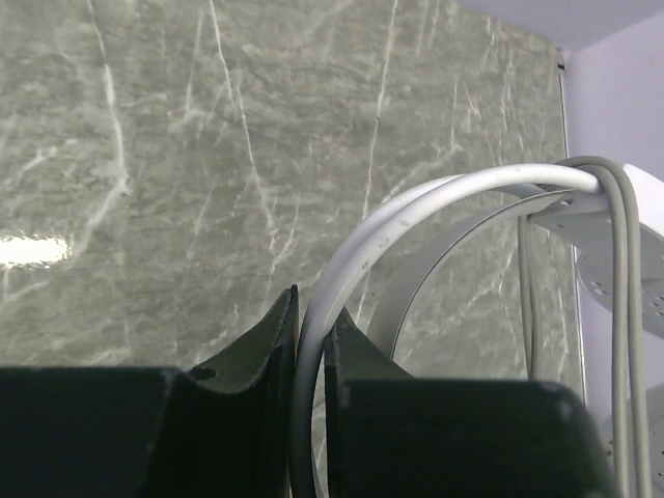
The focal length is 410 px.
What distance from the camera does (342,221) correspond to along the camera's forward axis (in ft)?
1.399

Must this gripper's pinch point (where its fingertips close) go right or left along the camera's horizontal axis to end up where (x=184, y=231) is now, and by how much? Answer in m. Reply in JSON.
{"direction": "left", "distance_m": 0.119}

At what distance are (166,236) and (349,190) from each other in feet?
0.624

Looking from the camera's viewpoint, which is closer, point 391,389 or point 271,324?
point 391,389

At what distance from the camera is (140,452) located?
0.035 meters

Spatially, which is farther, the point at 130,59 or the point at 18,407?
the point at 130,59

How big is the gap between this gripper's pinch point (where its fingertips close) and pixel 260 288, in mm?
236

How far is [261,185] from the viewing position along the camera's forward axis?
0.383 metres

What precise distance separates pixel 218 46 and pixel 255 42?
0.038 m

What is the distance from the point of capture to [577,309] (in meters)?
0.646

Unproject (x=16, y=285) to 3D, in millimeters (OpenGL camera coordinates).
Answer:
(-223, -24, -284)

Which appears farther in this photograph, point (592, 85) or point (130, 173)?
point (592, 85)

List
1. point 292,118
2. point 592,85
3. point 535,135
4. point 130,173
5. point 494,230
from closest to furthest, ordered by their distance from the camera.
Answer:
point 130,173 < point 292,118 < point 494,230 < point 535,135 < point 592,85

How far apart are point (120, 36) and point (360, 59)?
0.240 metres

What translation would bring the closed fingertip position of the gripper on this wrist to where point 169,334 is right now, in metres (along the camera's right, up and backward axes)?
(-0.127, -0.051, -0.185)

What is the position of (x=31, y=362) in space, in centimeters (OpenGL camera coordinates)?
(-21.4, -7.9, -28.7)

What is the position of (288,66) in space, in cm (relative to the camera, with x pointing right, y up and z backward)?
(-4.2, 18.4, -40.3)

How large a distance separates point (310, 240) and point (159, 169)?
0.152 meters

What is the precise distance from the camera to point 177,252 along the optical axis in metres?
0.341

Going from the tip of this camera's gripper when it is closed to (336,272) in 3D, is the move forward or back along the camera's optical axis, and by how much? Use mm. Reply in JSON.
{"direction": "back", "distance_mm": 32}

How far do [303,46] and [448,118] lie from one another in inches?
8.25

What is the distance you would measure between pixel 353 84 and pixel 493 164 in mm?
237

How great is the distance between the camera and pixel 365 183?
1.457ft

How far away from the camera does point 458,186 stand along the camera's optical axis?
0.393 ft

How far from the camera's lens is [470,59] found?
1.781 feet

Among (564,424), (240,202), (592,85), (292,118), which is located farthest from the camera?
(592,85)

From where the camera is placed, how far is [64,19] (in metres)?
0.307
